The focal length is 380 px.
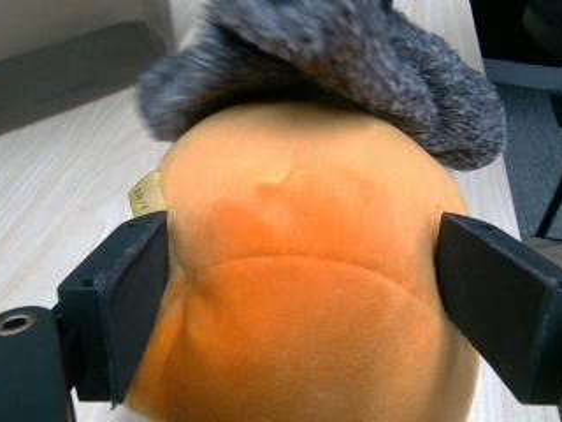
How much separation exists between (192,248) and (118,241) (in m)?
0.017

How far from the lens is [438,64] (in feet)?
0.471

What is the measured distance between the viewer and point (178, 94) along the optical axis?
0.363 ft

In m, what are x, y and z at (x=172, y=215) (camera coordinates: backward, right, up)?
(-0.094, -0.027, -0.001)

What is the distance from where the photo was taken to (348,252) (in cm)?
8.3

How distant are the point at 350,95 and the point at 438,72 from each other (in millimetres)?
58

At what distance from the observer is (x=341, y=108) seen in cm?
10.1

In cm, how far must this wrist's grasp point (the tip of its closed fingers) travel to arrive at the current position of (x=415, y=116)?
5.6

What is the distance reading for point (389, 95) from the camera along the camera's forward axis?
104mm

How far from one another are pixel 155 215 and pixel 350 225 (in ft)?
0.153

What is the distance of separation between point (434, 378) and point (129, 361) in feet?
0.207

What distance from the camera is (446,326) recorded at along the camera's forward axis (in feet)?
0.289

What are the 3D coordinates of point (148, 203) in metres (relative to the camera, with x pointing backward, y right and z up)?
(-0.098, -0.035, 0.002)

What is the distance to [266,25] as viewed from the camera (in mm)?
88

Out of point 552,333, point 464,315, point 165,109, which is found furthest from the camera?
point 165,109

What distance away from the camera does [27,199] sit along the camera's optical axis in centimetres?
23.6

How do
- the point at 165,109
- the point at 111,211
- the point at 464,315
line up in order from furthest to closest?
the point at 111,211 > the point at 165,109 > the point at 464,315

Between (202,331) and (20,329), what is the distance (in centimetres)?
3.3

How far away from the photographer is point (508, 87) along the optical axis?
1292 millimetres

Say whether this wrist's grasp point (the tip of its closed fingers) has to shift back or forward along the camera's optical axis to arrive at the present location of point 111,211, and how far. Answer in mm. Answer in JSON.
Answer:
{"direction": "forward", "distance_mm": 113}

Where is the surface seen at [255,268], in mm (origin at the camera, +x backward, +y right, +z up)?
(-81, -5, -12)

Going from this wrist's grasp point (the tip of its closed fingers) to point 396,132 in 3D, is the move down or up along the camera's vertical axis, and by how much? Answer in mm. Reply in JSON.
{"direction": "up", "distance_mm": 28}

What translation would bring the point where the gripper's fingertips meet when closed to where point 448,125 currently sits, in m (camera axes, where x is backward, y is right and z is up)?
(-0.041, 0.060, 0.040)

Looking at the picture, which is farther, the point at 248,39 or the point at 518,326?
the point at 248,39

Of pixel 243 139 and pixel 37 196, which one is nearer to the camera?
pixel 243 139

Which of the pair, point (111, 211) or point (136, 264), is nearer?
point (136, 264)

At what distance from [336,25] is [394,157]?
35mm
